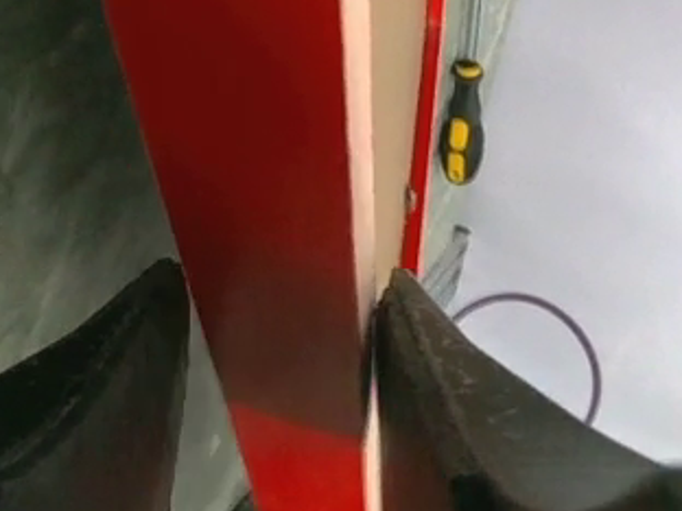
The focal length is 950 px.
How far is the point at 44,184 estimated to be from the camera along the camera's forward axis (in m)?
0.264

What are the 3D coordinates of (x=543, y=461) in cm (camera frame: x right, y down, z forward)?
(1.6, 1.6, 7.6)

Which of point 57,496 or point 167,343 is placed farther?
point 167,343

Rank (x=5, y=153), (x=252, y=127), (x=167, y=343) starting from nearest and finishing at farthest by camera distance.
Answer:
(x=252, y=127), (x=167, y=343), (x=5, y=153)

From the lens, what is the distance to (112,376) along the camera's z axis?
9.8cm

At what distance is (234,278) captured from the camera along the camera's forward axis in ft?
0.414

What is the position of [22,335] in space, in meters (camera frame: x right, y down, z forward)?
(-0.095, 0.023, 0.283)

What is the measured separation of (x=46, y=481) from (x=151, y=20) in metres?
0.045

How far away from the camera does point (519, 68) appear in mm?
817

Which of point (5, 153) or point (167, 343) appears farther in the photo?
point (5, 153)

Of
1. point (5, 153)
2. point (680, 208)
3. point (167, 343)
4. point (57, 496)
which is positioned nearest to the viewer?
point (57, 496)

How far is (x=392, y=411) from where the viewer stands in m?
0.116

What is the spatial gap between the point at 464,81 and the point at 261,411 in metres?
0.512

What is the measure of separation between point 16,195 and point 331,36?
0.615ft

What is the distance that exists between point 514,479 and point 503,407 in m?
0.021

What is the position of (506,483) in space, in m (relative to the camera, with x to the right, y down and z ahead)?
(0.012, 0.016, 0.068)

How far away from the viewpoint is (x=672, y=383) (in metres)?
0.882

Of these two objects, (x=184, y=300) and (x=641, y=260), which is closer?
(x=184, y=300)

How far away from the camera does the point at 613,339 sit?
0.890 m

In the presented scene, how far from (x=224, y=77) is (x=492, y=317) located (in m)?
0.861

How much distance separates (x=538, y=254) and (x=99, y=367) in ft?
2.682

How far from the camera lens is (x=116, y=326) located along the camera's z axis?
11.2cm

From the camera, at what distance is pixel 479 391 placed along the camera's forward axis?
0.094 m
